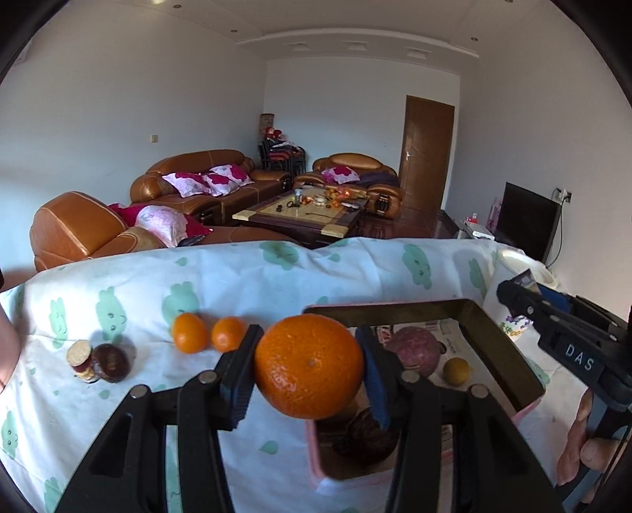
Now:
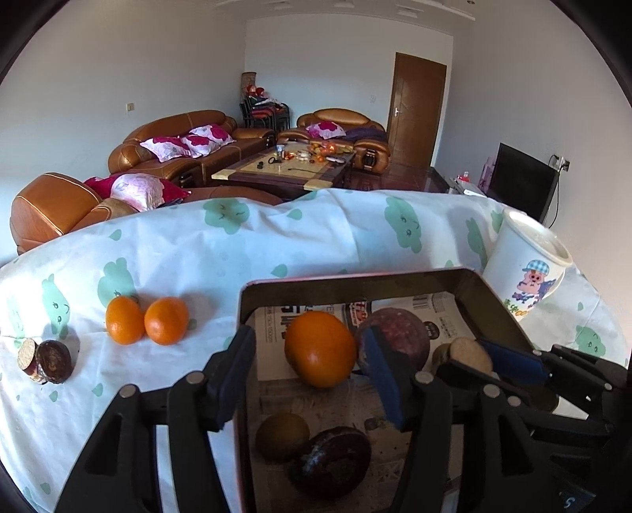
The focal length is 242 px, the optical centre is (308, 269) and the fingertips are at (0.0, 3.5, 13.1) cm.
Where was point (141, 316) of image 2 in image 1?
[206, 331]
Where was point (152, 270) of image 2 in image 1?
[218, 294]
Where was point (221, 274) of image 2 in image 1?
[275, 301]
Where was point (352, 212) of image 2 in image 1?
[377, 257]
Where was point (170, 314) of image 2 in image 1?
[238, 330]
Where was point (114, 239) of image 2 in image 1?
[181, 265]
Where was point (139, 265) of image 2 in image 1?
[205, 289]
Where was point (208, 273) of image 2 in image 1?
[266, 300]
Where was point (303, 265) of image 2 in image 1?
[341, 297]
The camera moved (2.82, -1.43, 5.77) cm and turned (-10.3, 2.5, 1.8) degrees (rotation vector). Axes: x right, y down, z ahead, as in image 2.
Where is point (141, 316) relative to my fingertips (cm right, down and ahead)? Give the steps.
Same point in image 1: (206, 331)
Lens distortion: too large to triangulate
Estimated depth ≈ 15.4 cm
Right of the camera ≈ -13.2 cm
Down from the camera ≈ 3.7 cm
Offset = (right, down, depth) - fingertips = (-13.2, 3.7, 15.4) - (0.0, 3.5, 13.1) = (-13.2, 0.2, 2.3) cm
Between the fingers? no
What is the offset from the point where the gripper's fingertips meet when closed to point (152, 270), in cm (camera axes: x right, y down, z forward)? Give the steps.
Same point in image 1: (218, 294)
Lens distortion: too large to triangulate
Estimated depth ≈ 17.4 cm
Right of the camera ≈ -13.2 cm
Down from the camera ≈ 0.1 cm
Offset = (right, down, depth) - fingertips = (-13.2, 0.1, 17.4) - (0.0, 3.5, 13.1) = (-13.2, -3.4, 4.3) cm
Between the fingers? no
